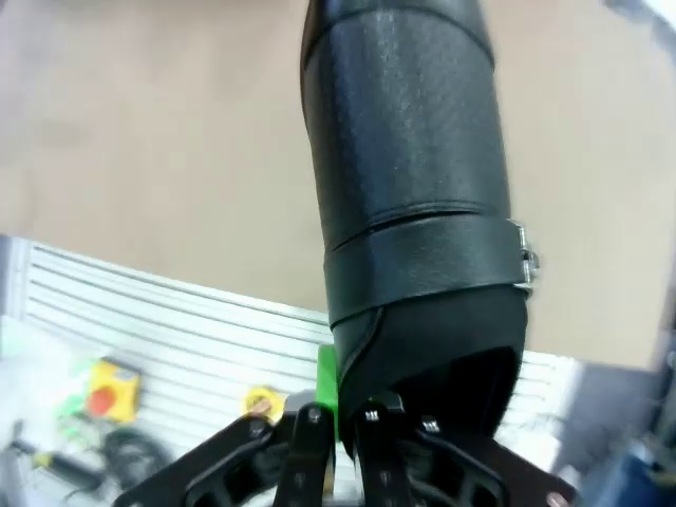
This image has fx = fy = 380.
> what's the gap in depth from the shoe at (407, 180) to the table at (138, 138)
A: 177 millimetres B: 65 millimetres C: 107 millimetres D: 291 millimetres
D
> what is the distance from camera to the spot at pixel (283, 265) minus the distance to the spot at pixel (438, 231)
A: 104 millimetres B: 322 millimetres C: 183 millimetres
B
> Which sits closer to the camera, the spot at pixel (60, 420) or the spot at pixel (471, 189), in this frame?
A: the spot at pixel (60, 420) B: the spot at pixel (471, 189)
B
